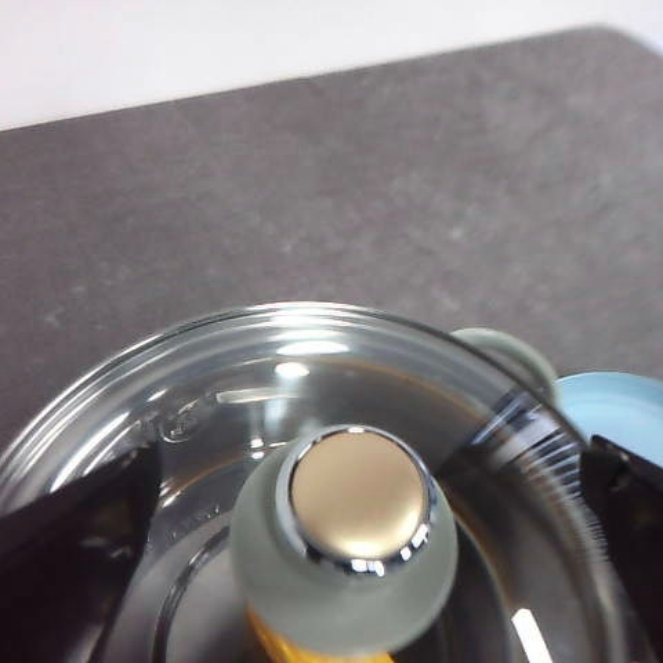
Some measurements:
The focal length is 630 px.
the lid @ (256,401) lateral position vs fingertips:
Left 5.4 centimeters.
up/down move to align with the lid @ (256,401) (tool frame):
Down 5.7 centimeters.
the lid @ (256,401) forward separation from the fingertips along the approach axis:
14.0 centimeters.
